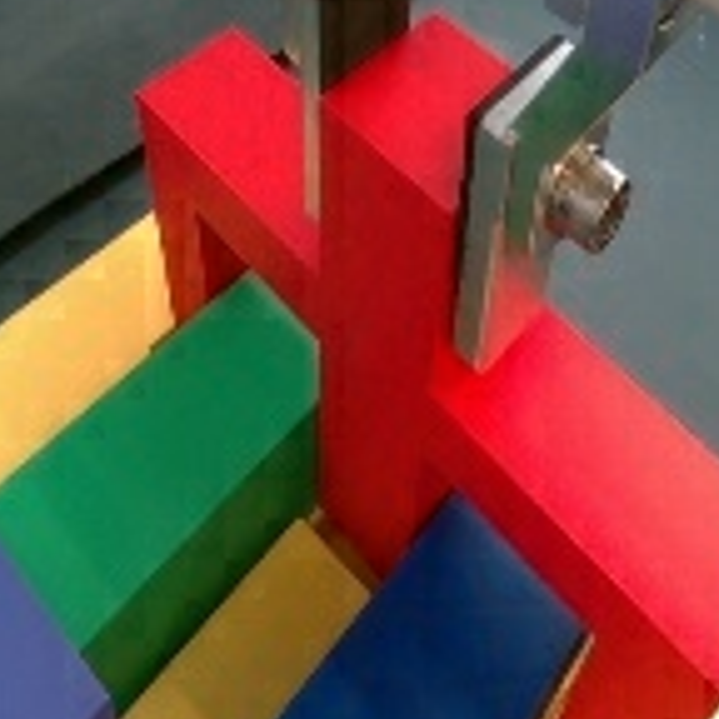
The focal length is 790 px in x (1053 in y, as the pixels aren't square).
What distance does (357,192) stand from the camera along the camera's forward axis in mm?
133

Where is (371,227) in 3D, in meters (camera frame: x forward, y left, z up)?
(0.134, -0.002, 0.017)

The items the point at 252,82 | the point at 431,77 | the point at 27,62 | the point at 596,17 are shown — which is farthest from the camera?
the point at 27,62

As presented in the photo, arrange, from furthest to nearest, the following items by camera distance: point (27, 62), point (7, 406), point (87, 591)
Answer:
point (27, 62) > point (7, 406) > point (87, 591)

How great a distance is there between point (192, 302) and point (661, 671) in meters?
0.14

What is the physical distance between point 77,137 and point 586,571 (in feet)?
0.90

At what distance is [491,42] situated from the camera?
43.8cm

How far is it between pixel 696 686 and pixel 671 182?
301 millimetres

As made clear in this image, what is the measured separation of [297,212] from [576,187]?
0.213 feet

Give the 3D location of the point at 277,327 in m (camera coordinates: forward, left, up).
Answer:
(0.203, 0.021, 0.006)

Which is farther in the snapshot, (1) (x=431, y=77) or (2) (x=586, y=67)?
(1) (x=431, y=77)

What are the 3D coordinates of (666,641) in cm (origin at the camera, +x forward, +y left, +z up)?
(12.4, -5.0, -3.4)

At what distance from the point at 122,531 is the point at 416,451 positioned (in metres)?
0.07

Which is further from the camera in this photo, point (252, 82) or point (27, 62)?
point (27, 62)

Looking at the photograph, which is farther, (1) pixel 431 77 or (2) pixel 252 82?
(2) pixel 252 82

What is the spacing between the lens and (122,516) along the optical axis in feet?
0.56

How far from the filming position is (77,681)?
0.10 metres

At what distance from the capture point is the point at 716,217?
14.79 inches

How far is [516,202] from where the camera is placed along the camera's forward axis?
11.6 cm

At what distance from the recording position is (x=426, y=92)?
0.427 ft

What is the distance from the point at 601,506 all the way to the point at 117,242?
0.17 m

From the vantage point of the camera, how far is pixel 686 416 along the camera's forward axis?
1.010 feet

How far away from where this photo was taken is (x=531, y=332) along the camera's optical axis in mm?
157
